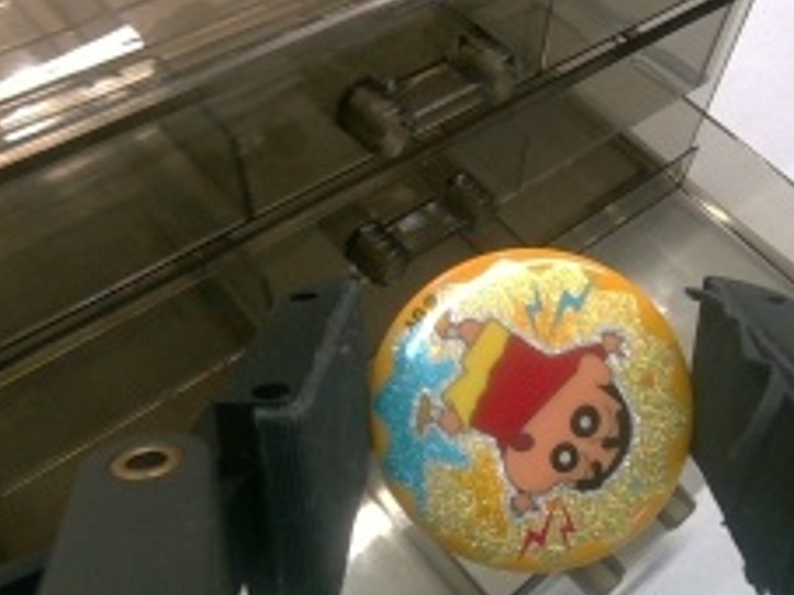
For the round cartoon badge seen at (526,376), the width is 4 cm.
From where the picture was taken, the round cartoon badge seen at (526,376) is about 9 cm away.
